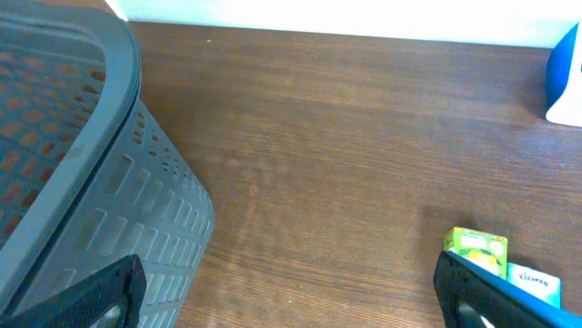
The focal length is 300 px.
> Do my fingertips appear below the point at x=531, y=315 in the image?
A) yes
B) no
B
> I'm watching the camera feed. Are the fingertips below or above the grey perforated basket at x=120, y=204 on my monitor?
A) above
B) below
B
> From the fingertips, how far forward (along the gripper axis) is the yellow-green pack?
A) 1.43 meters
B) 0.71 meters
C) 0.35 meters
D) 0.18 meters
D
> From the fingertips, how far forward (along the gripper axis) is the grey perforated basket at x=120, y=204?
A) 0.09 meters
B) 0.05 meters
A
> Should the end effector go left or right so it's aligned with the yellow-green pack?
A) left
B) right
B
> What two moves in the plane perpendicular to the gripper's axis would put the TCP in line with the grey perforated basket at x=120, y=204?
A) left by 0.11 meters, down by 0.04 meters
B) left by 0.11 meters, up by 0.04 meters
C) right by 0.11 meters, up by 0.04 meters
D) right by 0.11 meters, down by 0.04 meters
A
